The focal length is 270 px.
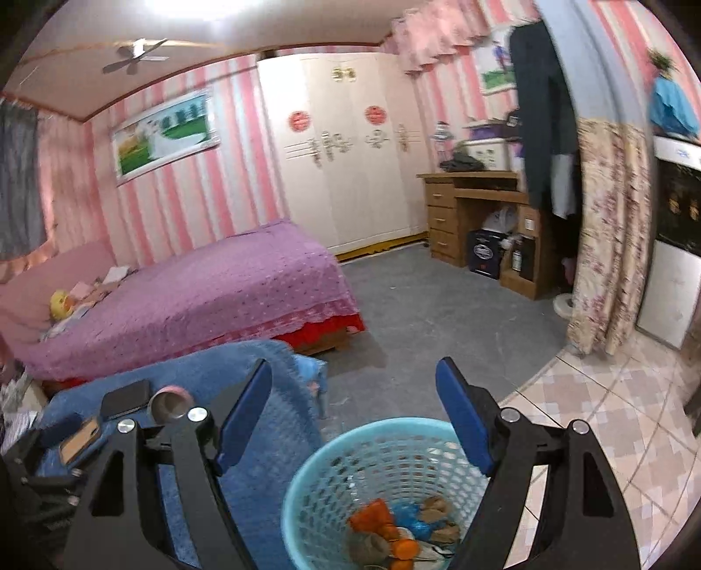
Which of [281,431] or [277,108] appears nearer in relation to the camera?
[281,431]

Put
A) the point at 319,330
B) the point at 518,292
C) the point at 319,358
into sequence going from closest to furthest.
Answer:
the point at 319,330
the point at 319,358
the point at 518,292

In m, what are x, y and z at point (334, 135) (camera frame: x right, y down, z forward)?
(-0.159, -1.399, 2.189)

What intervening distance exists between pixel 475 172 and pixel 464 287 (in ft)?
2.48

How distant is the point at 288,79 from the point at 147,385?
256.4 centimetres

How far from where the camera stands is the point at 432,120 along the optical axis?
2322mm

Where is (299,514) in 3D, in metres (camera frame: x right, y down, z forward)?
(-0.058, 0.251, 0.218)

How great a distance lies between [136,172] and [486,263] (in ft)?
11.51

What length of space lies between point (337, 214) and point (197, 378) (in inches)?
86.02

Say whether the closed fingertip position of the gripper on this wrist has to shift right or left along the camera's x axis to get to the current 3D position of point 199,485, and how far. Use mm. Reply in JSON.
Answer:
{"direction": "left", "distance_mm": 39}

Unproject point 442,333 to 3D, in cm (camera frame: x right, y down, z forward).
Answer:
(45.1, 22.5, 128.2)

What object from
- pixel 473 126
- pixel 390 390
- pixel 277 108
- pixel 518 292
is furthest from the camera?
pixel 277 108

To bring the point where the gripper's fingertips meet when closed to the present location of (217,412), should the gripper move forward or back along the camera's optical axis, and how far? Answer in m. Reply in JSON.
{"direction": "back", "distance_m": 0.054}

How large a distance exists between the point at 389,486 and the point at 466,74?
269.9 centimetres

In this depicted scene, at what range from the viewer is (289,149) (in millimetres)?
2109

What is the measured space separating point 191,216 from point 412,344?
2.59 meters

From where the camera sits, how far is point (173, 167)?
7.331 feet

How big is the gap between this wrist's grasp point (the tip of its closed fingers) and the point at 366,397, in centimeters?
95.8

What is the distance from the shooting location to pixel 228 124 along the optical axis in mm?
2296

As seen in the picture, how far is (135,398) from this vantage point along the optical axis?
381 mm

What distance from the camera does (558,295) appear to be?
1281 millimetres

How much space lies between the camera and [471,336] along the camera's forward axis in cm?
120.5

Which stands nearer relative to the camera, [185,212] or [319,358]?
[319,358]

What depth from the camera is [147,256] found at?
241.2cm

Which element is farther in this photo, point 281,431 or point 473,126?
point 473,126

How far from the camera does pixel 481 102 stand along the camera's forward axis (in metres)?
1.67

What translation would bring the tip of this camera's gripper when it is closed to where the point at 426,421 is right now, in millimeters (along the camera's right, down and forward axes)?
(92, 130, 171)
